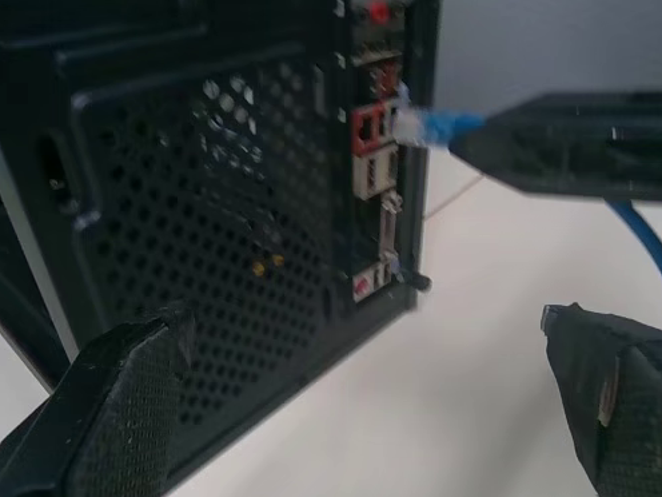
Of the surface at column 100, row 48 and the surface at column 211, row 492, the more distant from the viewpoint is the surface at column 211, row 492.
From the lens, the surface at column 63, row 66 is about 133 millimeters away.
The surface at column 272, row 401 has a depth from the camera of 252 millimeters.
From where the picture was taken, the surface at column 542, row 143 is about 149 millimeters away.
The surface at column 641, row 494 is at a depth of 69 millimeters.
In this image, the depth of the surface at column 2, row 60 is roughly 123 millimeters.
